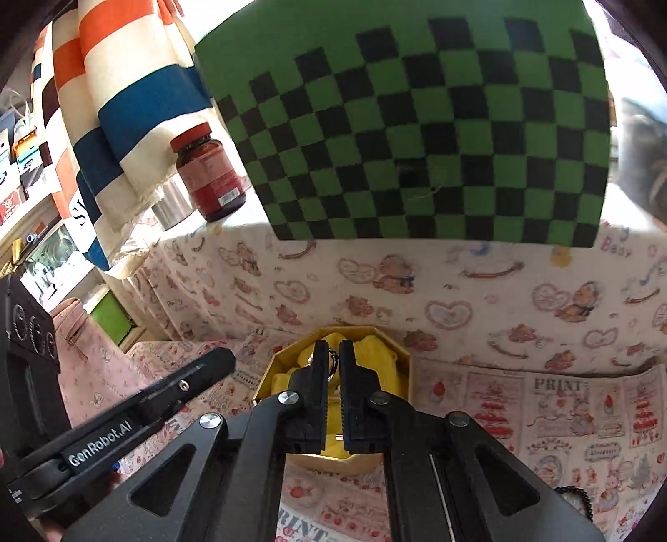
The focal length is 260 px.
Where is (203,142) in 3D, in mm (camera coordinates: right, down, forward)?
(-130, -139, 204)

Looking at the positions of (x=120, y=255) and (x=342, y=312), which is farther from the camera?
(x=120, y=255)

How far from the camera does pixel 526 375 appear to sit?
0.165 m

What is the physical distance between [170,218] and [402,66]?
0.373 metres

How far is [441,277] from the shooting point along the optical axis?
150mm

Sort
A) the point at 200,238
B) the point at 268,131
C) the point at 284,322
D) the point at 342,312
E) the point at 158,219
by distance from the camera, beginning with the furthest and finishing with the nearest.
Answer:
1. the point at 158,219
2. the point at 284,322
3. the point at 200,238
4. the point at 342,312
5. the point at 268,131

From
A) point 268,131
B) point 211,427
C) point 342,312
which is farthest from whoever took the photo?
point 342,312

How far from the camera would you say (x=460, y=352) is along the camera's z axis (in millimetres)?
189

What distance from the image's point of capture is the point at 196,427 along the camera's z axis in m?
0.060

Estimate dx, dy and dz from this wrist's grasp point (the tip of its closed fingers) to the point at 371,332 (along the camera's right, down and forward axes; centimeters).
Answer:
(3.1, 0.7, 8.5)

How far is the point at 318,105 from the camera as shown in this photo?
3.35 inches

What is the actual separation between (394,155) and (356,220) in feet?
0.128

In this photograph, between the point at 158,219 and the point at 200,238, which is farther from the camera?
the point at 158,219

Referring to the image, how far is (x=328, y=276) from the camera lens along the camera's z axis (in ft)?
0.632

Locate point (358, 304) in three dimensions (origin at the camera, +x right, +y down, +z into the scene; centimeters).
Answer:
(2.0, 1.9, 20.3)

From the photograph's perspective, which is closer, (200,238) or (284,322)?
(200,238)

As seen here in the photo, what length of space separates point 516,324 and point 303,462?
0.180m

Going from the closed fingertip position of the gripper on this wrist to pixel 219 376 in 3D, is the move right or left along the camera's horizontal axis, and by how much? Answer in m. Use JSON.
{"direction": "left", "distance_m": 0.066}

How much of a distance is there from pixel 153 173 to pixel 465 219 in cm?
27.6

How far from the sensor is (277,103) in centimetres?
9.0

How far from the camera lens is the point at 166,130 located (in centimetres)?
18.7

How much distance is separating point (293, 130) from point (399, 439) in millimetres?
122

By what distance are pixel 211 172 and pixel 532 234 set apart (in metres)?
0.257

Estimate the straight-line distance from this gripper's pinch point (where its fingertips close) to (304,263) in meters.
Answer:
0.084

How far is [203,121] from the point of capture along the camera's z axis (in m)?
0.199

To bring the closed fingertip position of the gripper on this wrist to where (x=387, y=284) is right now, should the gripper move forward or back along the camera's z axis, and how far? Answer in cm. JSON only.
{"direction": "forward", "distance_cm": 4.5}

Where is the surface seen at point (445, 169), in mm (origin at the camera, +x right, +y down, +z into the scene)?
(43, -43, 84)
